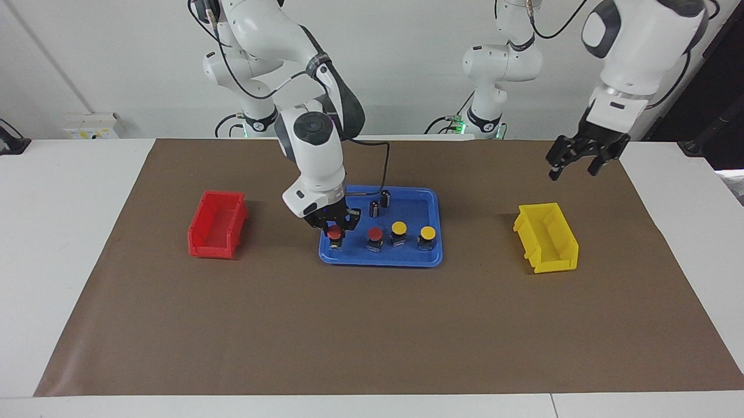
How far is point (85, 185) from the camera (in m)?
1.102
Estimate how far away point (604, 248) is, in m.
1.012
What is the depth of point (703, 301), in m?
0.930
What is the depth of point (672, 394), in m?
0.796
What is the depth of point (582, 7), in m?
0.734
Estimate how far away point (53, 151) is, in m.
1.177
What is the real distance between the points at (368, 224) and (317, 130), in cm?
47.8
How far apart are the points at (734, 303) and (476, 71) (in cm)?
94.0
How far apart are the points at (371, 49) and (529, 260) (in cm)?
117.4
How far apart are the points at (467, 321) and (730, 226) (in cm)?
89.4
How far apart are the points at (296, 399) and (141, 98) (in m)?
1.723
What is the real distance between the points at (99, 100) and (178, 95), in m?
0.395
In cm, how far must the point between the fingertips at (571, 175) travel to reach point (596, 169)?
4.8
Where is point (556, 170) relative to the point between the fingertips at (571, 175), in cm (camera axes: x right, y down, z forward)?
-5.0, -0.7, -3.5
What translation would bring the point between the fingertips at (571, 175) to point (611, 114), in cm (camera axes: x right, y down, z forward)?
-4.0, -8.0, -18.6
